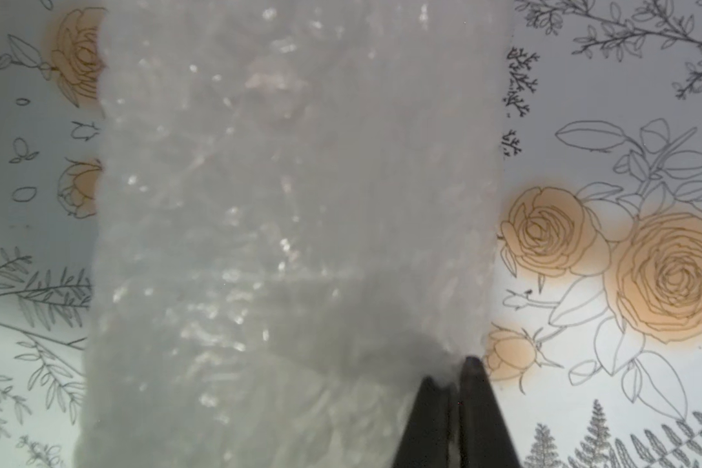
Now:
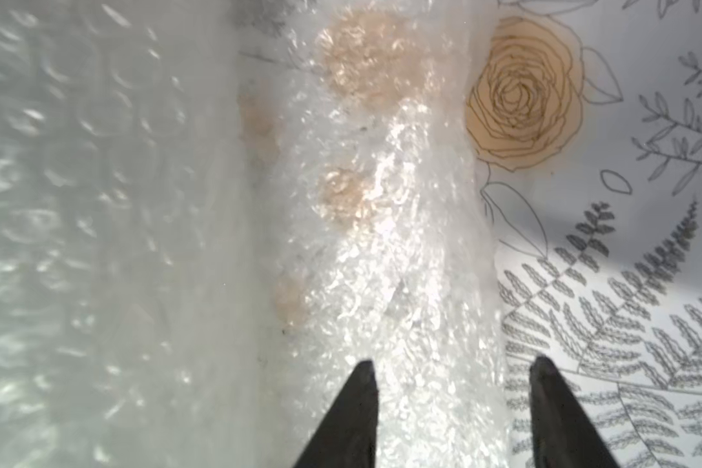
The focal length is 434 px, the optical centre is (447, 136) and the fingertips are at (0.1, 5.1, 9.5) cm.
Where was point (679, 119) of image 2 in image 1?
out of view
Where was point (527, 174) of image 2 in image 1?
[678, 346]
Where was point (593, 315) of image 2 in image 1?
out of view
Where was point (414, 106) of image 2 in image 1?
[581, 277]
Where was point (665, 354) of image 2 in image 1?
out of view
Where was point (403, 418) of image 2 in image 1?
out of view
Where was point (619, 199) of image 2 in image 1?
out of view
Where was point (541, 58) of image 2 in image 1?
out of view
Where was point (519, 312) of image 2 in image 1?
[653, 467]
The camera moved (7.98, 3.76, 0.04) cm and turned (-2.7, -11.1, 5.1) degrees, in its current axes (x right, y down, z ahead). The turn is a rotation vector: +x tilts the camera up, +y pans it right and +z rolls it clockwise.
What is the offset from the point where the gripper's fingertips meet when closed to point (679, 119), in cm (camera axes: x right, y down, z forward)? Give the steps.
Match in image 1: out of view, so can't triangulate
Estimated depth ≈ 11.0 cm
Right of the camera = (x − centre x) × depth ÷ focal length = (679 − 447) × 11.0 ÷ 434 = 5.9 cm
Down from the camera = (y − centre y) × depth ÷ focal length = (119 − 136) × 11.0 ÷ 434 = -0.4 cm
Offset = (right, down, depth) − fingertips = (5.9, -0.4, 11.0) − (0.1, 5.1, 9.5) = (5.8, -5.5, 1.5) cm
Would the fingertips close on that exact spot? no
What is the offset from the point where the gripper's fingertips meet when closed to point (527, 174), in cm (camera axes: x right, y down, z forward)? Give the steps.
Match in image 1: (678, 346)
Lens distortion: small
Without the rotation = (678, 346) rotated by (2.7, 11.1, -5.1) degrees = (813, 321)
Disparity in x = 813 − 527 = 286 px
Pixels from centre = 813 − 447 = 366 px
Depth = (focal length × move right − pixels from centre × move ahead) ÷ disparity = (434 × 7.98 − 366 × 0.04) ÷ 286 = (3463.32 − 14.64) ÷ 286 = 3448.68 ÷ 286 = 12.1 cm
Right of the camera = (x − centre x) × depth ÷ focal length = (527 − 447) × 12.1 ÷ 434 = 2.2 cm
Down from the camera = (y − centre y) × depth ÷ focal length = (174 − 136) × 12.1 ÷ 434 = 1.1 cm
Offset = (right, down, depth) − fingertips = (2.2, 1.1, 12.1) − (0.1, 5.1, 9.5) = (2.1, -4.0, 2.6) cm
Would the fingertips close on that exact spot? no
